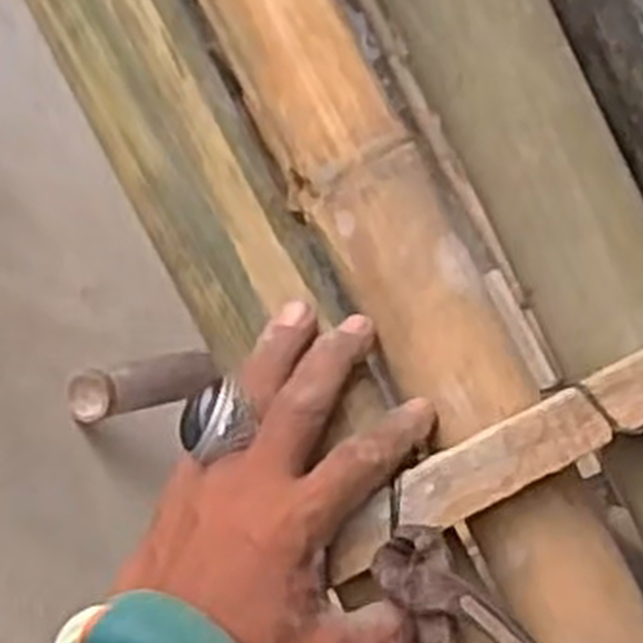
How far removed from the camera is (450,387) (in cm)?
52.7

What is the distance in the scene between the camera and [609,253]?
1.688ft

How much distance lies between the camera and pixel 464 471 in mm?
502

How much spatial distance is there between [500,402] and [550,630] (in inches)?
4.10

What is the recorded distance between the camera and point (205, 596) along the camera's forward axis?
1.549ft

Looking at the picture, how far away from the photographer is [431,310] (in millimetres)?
529

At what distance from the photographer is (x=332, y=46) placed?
21.54 inches

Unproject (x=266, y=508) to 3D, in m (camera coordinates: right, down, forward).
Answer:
(-0.022, 0.075, 0.477)

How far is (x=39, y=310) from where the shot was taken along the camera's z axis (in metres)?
1.312

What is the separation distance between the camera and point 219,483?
1.611ft

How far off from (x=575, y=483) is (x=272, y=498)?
0.462 feet

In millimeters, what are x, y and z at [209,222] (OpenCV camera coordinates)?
(-49, -42, 544)

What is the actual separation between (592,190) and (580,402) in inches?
3.73

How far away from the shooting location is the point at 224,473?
495 millimetres

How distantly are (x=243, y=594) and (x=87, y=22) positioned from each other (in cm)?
26.3

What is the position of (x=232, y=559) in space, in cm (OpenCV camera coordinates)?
(-3.5, 9.5, 47.1)
